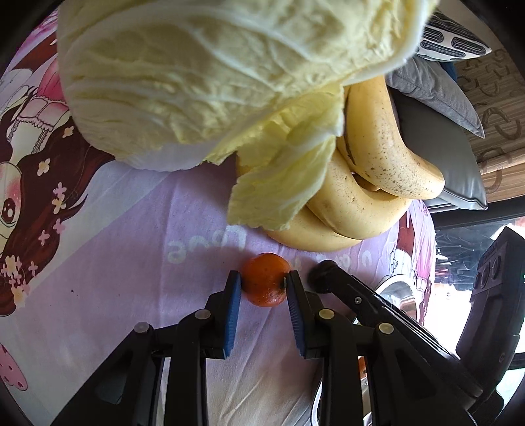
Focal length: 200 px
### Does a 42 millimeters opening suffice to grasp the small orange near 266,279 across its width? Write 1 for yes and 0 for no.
1

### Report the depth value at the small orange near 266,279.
0.111 meters.

